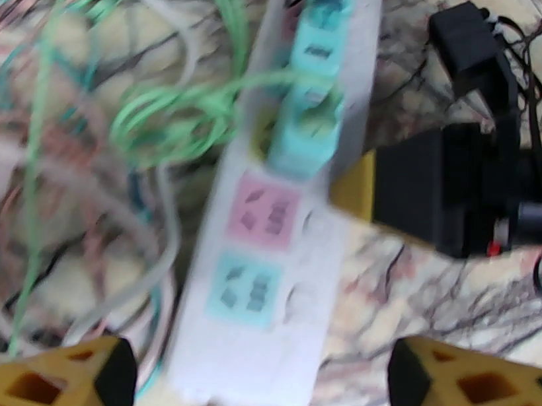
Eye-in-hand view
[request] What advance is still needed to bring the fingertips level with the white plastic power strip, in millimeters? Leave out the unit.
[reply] 90
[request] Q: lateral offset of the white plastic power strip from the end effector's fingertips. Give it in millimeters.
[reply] right: 5
